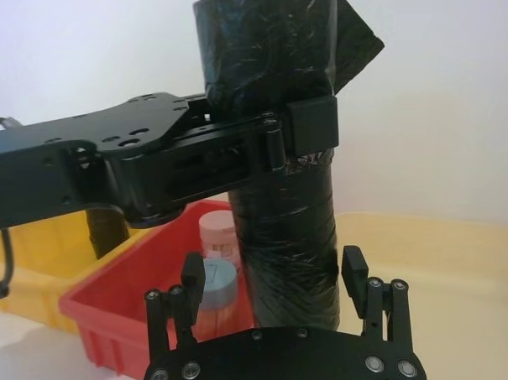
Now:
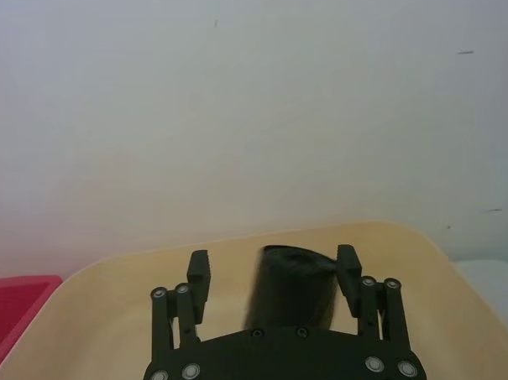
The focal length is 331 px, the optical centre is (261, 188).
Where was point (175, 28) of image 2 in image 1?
[483, 38]
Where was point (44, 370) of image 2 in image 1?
hidden
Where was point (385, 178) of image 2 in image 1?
out of view
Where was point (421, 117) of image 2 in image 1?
out of view
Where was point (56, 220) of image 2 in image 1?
hidden
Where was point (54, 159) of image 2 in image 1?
hidden
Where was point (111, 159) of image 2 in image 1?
[376, 136]
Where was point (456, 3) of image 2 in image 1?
out of view
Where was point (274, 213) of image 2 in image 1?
[507, 215]
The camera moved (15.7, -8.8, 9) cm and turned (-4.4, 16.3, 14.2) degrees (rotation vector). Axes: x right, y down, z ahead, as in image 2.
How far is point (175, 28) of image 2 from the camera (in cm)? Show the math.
Match in image 1: (483, 38)
Lens distortion: small
Corrected for the turn = (483, 38) rotated by (4.4, -16.3, -14.2) degrees = (332, -9)
Disparity in x = 332 − 175 = 157 px
Pixels from centre = 332 − 261 = 71 px
Depth = (focal length × move right − pixels from centre × move ahead) ÷ disparity = (331 × 15.7 − 71 × 9) ÷ 157 = (5196.7 − 639) ÷ 157 = 4557.7 ÷ 157 = 29.0 cm
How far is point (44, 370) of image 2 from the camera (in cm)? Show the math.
Match in image 1: hidden, so can't triangulate
Depth ≈ 27.4 cm
